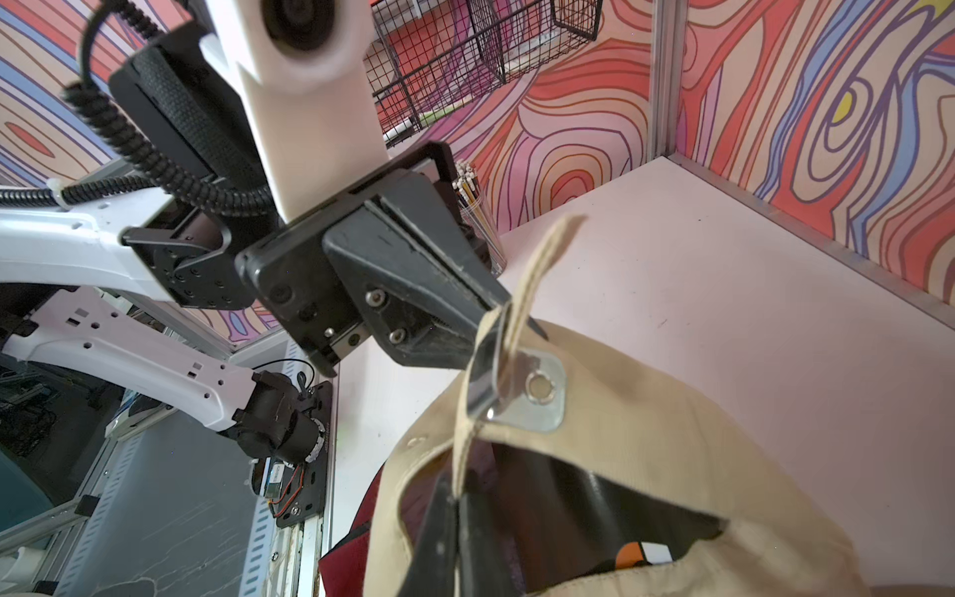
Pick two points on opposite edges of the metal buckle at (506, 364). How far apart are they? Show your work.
Actual size ≈ 2.4 cm
Edges: (474, 357), (566, 377)
Size in the image = sqrt((566 - 474)^2 + (377 - 357)^2) = 94 px
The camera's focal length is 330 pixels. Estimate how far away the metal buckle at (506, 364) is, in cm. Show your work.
Distance from the camera = focal length * actual size / size in the image = 330 * 2.4 / 94 = 8.4 cm
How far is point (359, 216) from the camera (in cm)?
12.6
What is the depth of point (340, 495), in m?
0.456
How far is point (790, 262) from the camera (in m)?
0.431
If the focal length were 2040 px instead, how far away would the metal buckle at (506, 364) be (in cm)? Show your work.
Distance from the camera = focal length * actual size / size in the image = 2040 * 2.4 / 94 = 52.1 cm
